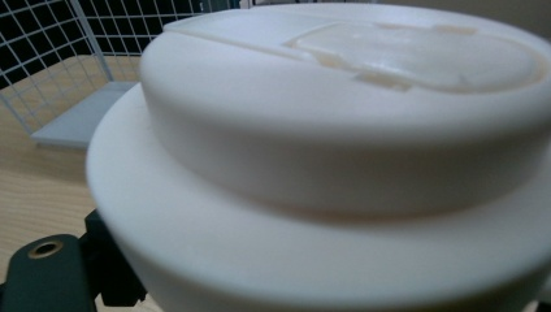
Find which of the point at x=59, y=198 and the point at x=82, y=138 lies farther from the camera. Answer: Probably the point at x=82, y=138.
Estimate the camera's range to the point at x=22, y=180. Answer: Its depth is about 31.6 cm.
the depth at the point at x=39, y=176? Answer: Looks like 31.8 cm.
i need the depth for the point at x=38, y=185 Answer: Roughly 30.5 cm.
